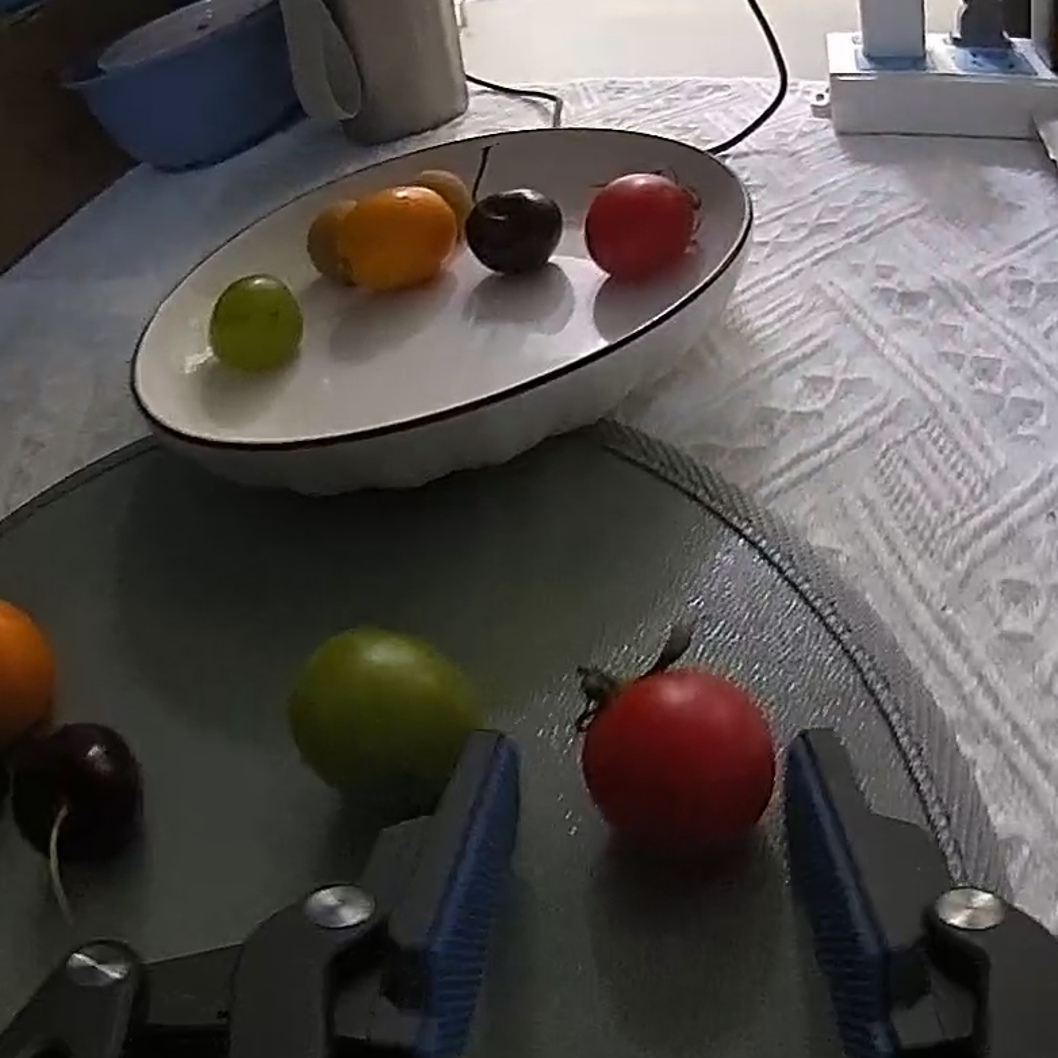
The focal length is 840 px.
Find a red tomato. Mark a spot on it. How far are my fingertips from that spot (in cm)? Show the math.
Where the fingertips would meet: at (655, 761), depth ≈ 12.9 cm
Red tomato: at (678, 754), depth ≈ 11.0 cm
Forward = object depth - fingertip depth = 11.0 - 12.9 = -1.9 cm
Right of the fingertips ≈ 0.3 cm
Down from the fingertips ≈ -0.7 cm
Total distance = √(forward² + right² + down²) = √((-1.9)² + 0.3² + (-0.7)²) = 2.0 cm
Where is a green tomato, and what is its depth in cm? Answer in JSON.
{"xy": [384, 724], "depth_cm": 11.6}
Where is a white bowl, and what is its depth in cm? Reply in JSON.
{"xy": [480, 351], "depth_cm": 21.4}
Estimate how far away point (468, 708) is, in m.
0.12
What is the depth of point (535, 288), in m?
0.23
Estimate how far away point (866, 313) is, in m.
0.21
